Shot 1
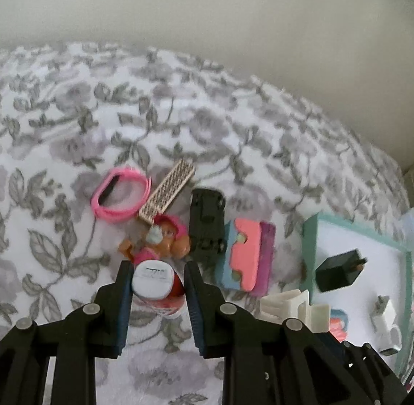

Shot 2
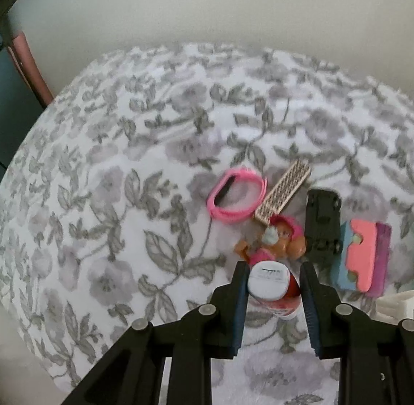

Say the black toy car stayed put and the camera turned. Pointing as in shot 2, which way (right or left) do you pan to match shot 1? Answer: right
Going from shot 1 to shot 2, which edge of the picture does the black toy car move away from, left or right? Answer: left
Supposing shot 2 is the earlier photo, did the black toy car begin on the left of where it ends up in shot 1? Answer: no
